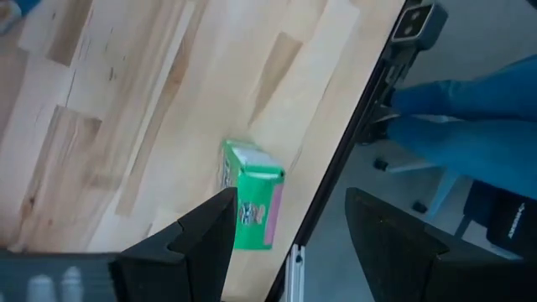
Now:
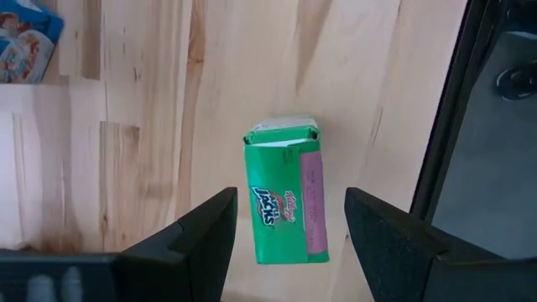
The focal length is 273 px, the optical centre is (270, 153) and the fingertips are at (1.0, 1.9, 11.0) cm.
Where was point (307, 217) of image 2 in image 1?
[268, 222]
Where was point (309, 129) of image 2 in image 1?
[280, 169]
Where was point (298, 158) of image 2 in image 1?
[272, 187]
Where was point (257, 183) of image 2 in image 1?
[244, 197]
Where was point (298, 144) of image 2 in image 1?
[273, 179]
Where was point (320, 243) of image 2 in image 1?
[270, 238]
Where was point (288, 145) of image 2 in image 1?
[269, 179]
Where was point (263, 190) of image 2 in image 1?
[246, 202]
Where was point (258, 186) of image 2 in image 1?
[244, 200]
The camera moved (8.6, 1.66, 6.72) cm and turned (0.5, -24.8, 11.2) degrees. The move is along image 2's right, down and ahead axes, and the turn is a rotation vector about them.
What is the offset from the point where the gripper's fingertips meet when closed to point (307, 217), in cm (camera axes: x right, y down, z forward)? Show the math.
Same point in image 1: (268, 222)
Lens distortion: small
Corrected for the turn = (268, 222) rotated by (-0.5, 24.8, -11.2) degrees = (409, 219)
Disparity in x = 409 - 307 = 102 px
Pixels from centre = 409 - 270 = 139 px
Depth = (focal length · move right - pixels from centre · move ahead) / disparity = (273 · 8.6 - 139 · 6.72) / 102 = (2347.8 - 934.08) / 102 = 1413.72 / 102 = 13.9 cm
Right of the camera = (x - centre x) · depth / focal length = (307 - 270) · 13.9 / 273 = 1.9 cm
Down from the camera = (y - centre y) · depth / focal length = (217 - 153) · 13.9 / 273 = 3.3 cm
From the fingertips = (right, down, depth) - fingertips = (1.9, 3.3, 13.9) - (1.0, 1.9, 11.0) = (0.9, 1.4, 2.9) cm
Between the fingers? no
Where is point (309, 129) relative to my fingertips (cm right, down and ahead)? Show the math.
Same point in image 1: (280, 169)
Lens distortion: small
Corrected for the turn = (280, 169) rotated by (-0.5, 24.8, -11.2) degrees = (411, 158)
Disparity in x = 411 - 309 = 102 px
Pixels from centre = 411 - 270 = 141 px
Depth = (focal length · move right - pixels from centre · move ahead) / disparity = (273 · 8.6 - 141 · 6.72) / 102 = (2347.8 - 947.52) / 102 = 1400.28 / 102 = 13.7 cm
Right of the camera = (x - centre x) · depth / focal length = (309 - 270) · 13.7 / 273 = 2.0 cm
Down from the camera = (y - centre y) · depth / focal length = (129 - 153) · 13.7 / 273 = -1.2 cm
From the fingertips = (right, down, depth) - fingertips = (2.0, -1.2, 13.7) - (1.0, 1.9, 11.0) = (1.0, -3.1, 2.7) cm
Between the fingers? no
